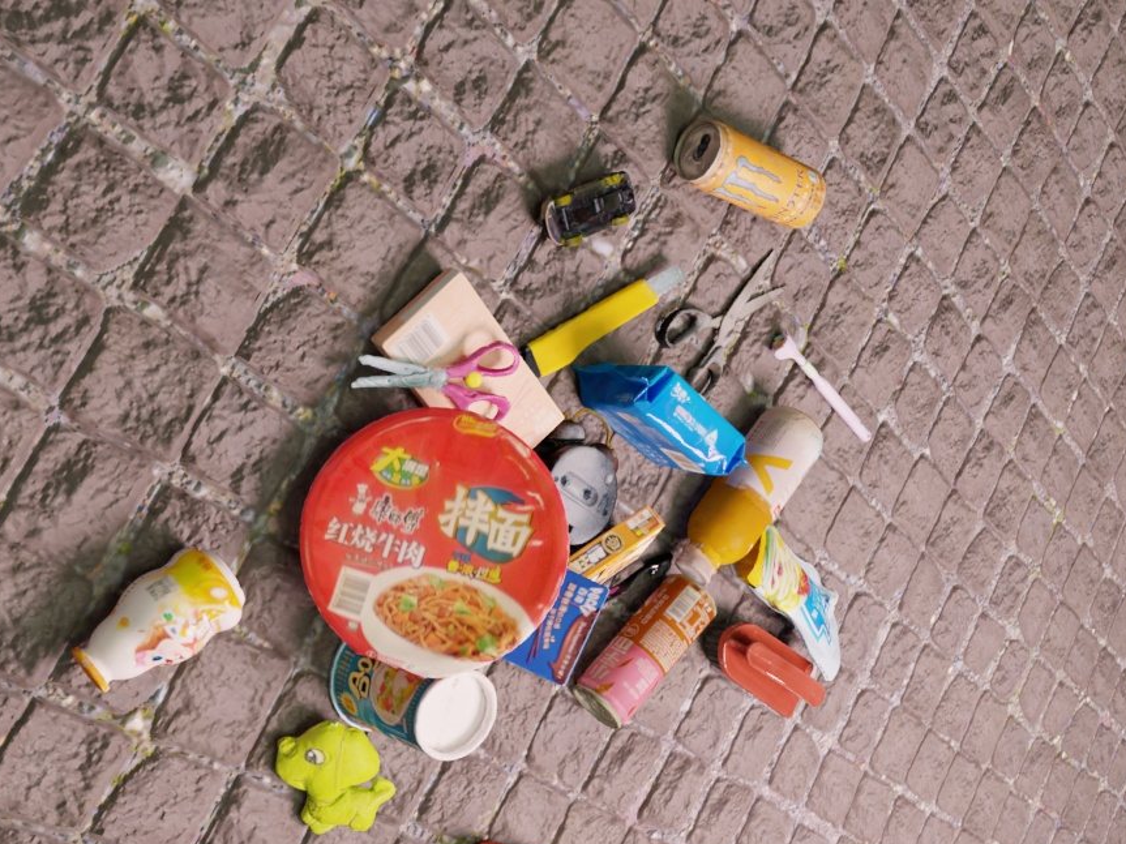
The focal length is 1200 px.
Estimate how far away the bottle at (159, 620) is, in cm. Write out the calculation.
Edge pixels: (86, 675), (232, 570)
True span across the view ≈ 11.9 cm
Apparent span = √((232 - 86)² + (675 - 570)²) = 180 px
Distance = focal length × true span / apparent span = 1200 × 11.9 / 180 = 79.3 cm
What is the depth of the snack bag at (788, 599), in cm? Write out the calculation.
Edge pixels: (746, 555), (839, 669)
True span across the view ≈ 14.8 cm
Apparent span = √((839 - 746)² + (669 - 555)²) = 147 px
Distance = focal length × true span / apparent span = 1200 × 14.8 / 147 = 120.8 cm
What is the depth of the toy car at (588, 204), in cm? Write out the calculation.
Edge pixels: (544, 231), (632, 189)
True span across the view ≈ 8.0 cm
Apparent span = √((632 - 544)² + (231 - 189)²) = 98 px
Distance = focal length × true span / apparent span = 1200 × 8.0 / 98 = 98.0 cm
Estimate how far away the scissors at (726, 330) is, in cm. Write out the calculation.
Edge pixels: (779, 250), (686, 379)
True span across the view ≈ 14.7 cm
Apparent span = √((779 - 686)² + (379 - 250)²) = 159 px
Distance = focal length × true span / apparent span = 1200 × 14.7 / 159 = 110.9 cm
